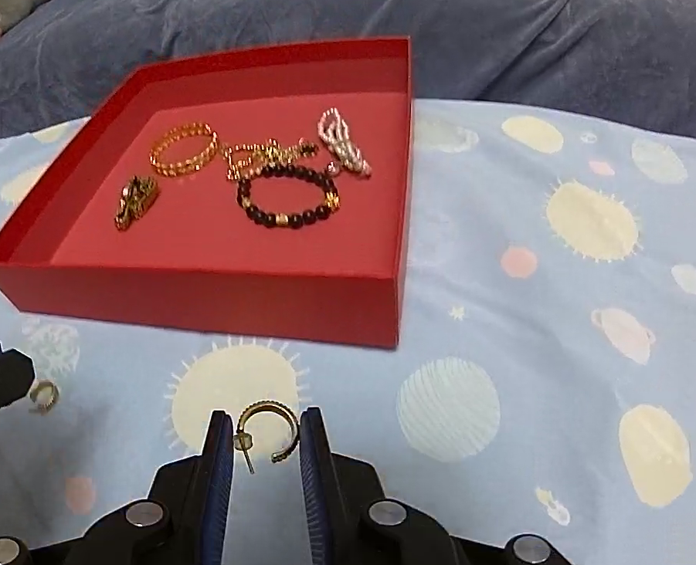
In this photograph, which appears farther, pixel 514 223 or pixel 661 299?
pixel 514 223

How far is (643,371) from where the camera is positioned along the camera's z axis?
0.20 metres

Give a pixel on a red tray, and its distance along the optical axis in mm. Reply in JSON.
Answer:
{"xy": [187, 301], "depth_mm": 211}

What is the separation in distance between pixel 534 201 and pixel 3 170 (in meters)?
0.47

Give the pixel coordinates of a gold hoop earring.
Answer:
(266, 428)

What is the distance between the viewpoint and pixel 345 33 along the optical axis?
0.70 m

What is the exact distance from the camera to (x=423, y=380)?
0.21 m

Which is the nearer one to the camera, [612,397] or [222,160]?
[612,397]

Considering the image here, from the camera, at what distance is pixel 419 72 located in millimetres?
707

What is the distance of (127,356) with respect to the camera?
0.744ft

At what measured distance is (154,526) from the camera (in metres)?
0.07

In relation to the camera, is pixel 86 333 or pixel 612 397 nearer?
pixel 612 397

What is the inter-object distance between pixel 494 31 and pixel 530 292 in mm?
592

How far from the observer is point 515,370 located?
0.676ft

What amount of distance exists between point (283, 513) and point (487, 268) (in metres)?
0.16

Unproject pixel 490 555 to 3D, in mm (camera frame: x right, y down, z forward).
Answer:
(28, 49, 74)

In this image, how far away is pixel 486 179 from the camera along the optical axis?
291mm

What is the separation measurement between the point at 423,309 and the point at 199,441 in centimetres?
12.3

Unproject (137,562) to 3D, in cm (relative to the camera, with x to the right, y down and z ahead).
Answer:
(-3.2, 4.5, 6.1)
